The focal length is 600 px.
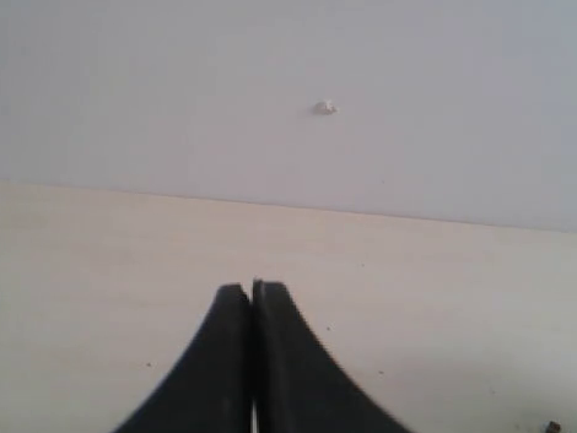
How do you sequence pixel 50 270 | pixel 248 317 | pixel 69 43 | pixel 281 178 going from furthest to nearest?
pixel 281 178, pixel 69 43, pixel 50 270, pixel 248 317

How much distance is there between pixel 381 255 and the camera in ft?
2.111

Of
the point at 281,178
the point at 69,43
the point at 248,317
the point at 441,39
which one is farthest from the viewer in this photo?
the point at 281,178

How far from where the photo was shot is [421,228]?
28.19 inches

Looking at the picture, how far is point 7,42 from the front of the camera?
0.569 meters

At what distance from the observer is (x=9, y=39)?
0.568 meters

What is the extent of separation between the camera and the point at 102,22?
57.0 centimetres

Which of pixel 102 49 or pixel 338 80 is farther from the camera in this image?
pixel 338 80

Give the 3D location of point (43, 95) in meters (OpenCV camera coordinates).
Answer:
(-0.252, -0.125, 0.601)

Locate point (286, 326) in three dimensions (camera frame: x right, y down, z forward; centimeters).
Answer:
(0.0, 1.7, 9.8)

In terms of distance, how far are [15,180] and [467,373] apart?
49.2 centimetres

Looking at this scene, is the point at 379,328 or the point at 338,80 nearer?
the point at 379,328

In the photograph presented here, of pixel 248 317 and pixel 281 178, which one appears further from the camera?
pixel 281 178

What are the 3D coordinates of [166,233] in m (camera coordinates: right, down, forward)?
(-0.124, 0.018, 0.609)

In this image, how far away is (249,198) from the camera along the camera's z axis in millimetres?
695

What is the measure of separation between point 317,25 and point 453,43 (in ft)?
0.473

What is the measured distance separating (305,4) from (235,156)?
18.0 cm

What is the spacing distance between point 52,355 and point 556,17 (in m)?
0.570

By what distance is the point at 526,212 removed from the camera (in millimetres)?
749

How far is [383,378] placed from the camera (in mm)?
473

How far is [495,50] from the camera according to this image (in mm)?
638

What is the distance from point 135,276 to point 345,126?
0.922 ft

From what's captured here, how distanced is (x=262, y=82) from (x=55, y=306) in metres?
0.301
